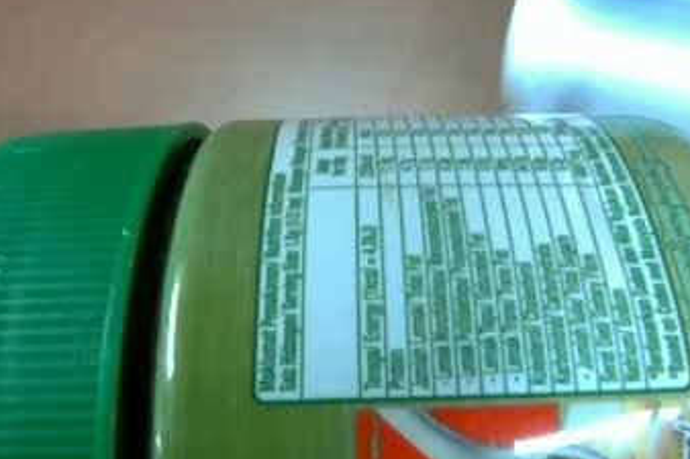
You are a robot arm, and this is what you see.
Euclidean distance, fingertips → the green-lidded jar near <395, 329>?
3.7cm.

